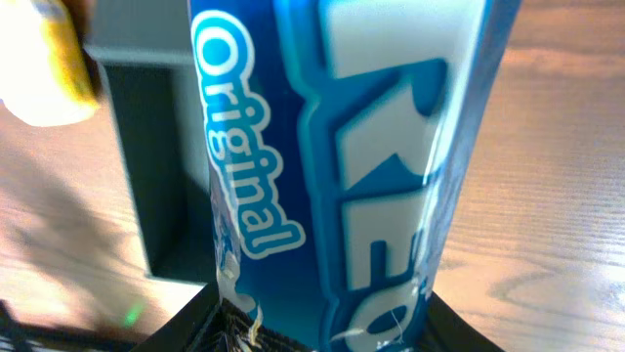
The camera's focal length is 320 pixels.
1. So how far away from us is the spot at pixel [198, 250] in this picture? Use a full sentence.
The camera depth at the spot at pixel [198, 250] is 12.2 inches.
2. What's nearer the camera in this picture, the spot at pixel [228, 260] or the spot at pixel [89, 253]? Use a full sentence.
For the spot at pixel [228, 260] versus the spot at pixel [89, 253], closer to the camera is the spot at pixel [228, 260].
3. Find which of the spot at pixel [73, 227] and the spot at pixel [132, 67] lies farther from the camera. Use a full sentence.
Of the spot at pixel [73, 227] and the spot at pixel [132, 67], the one sitting further away is the spot at pixel [73, 227].
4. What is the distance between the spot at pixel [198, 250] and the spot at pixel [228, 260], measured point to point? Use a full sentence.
The distance from the spot at pixel [198, 250] to the spot at pixel [228, 260] is 10.7 inches.
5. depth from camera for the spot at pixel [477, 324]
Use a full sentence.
The camera's distance to the spot at pixel [477, 324] comes out to 13.6 inches.
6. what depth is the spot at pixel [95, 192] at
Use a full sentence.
The range from the camera to the spot at pixel [95, 192] is 13.5 inches.
